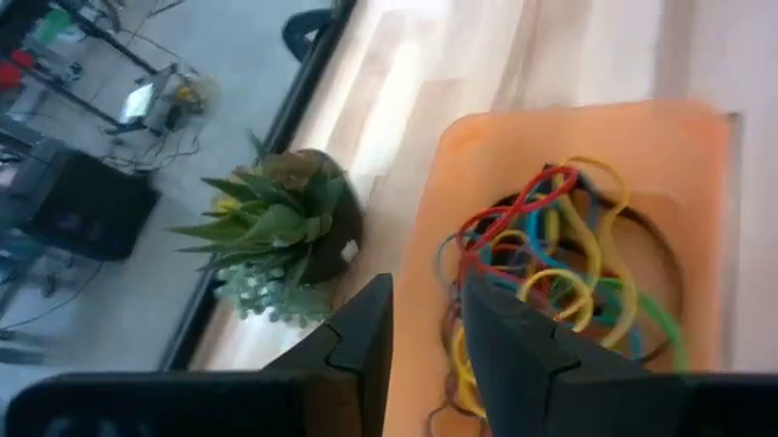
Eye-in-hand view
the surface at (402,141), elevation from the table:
0.0 cm.
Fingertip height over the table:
13.4 cm.
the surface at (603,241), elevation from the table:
3.1 cm.
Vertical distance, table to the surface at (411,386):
2.5 cm.
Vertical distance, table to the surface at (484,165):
3.8 cm.
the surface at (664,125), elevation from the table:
5.7 cm.
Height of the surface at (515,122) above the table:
6.0 cm.
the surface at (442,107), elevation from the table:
0.0 cm.
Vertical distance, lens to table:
23.1 cm.
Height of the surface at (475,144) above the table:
5.2 cm.
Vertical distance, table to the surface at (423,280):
4.5 cm.
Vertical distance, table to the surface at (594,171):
2.4 cm.
